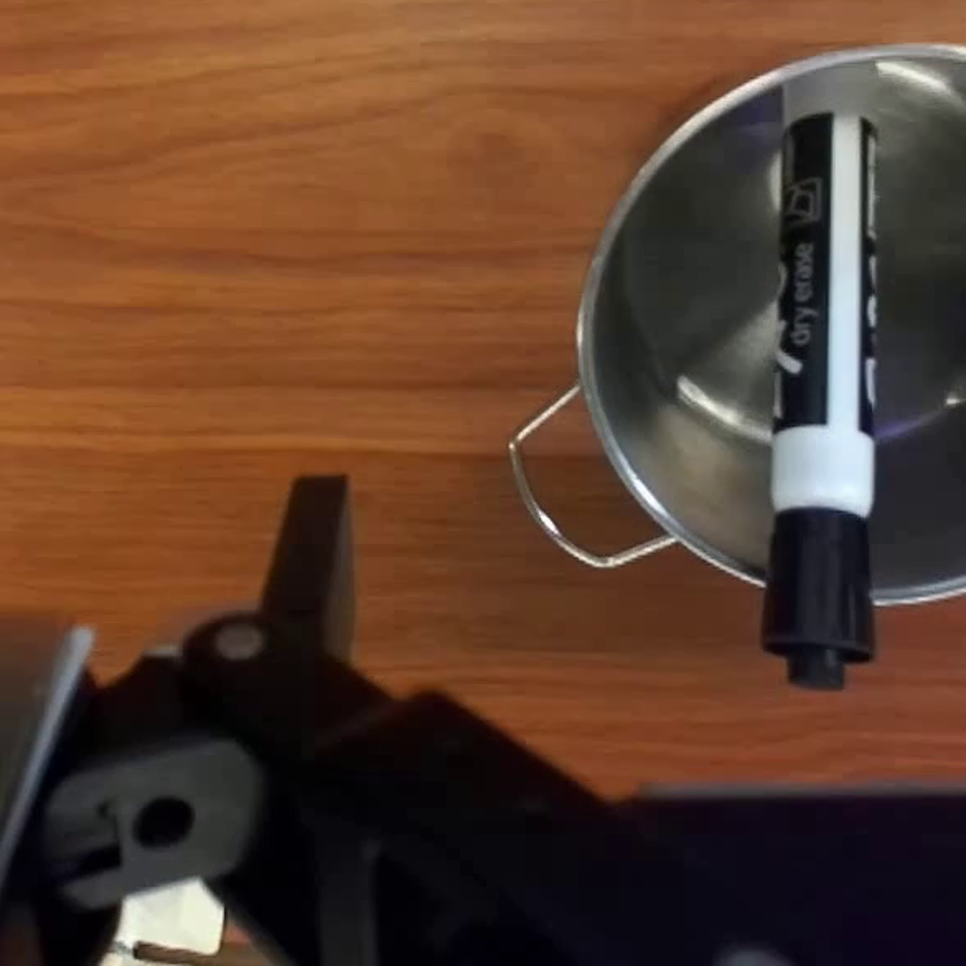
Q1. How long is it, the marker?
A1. 10.9 centimeters

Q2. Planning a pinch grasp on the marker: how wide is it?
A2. 1.6 centimeters

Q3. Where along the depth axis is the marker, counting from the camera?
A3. 22.1 centimeters

